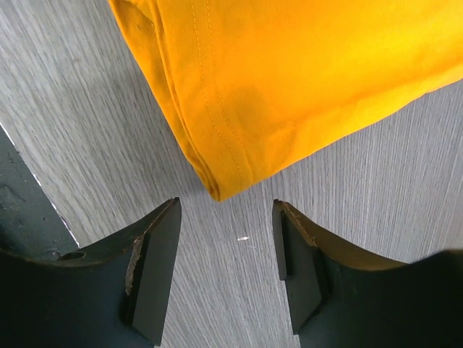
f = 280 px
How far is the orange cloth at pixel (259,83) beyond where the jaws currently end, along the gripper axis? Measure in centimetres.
4.6 centimetres.
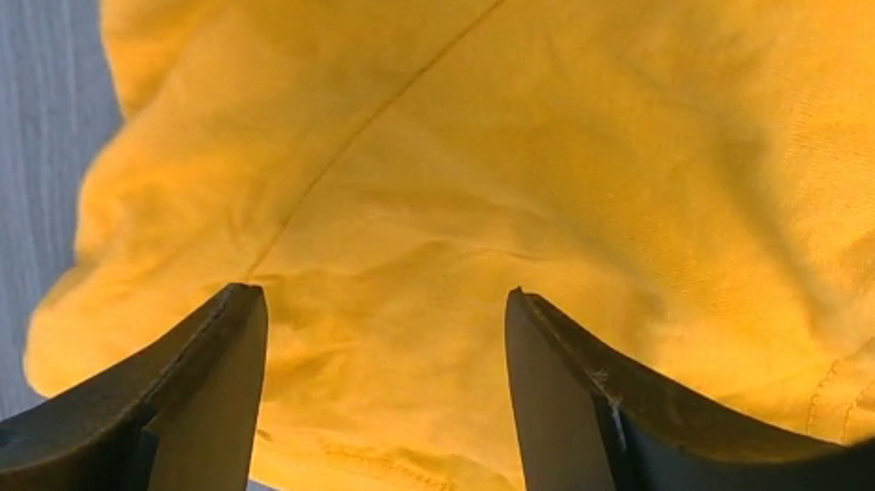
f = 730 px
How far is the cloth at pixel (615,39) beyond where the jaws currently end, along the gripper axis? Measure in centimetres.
2.1 centimetres.
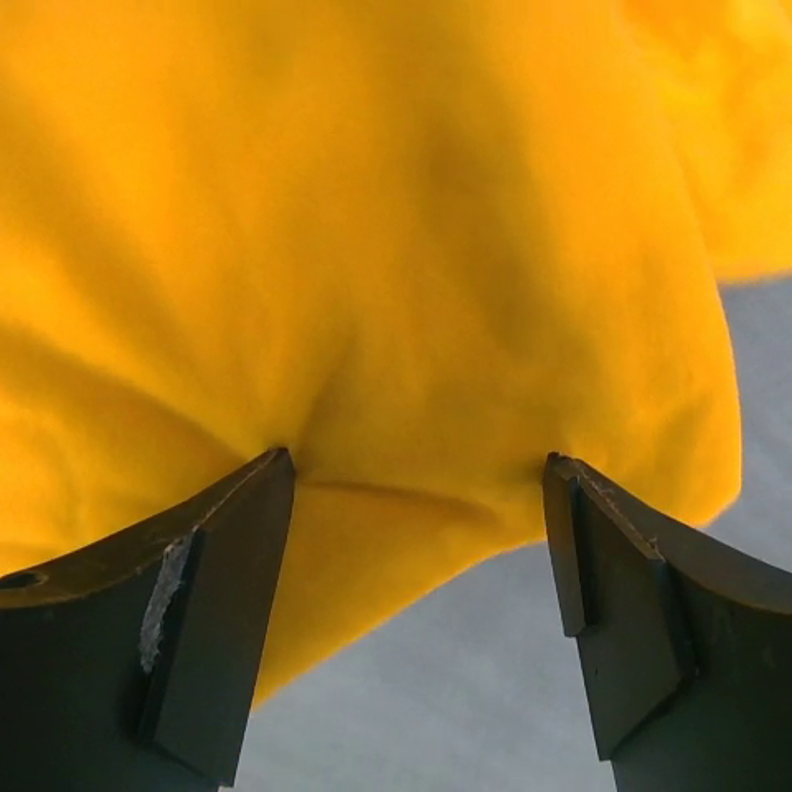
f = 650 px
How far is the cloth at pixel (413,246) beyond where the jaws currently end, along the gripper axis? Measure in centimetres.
4.2 centimetres.
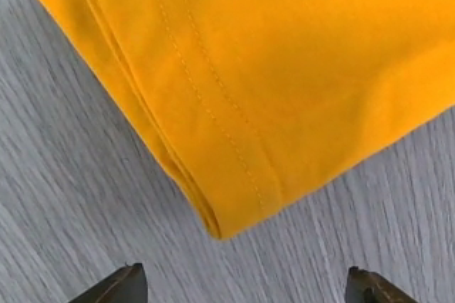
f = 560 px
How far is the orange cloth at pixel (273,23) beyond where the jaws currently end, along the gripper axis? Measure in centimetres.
5.1 centimetres.
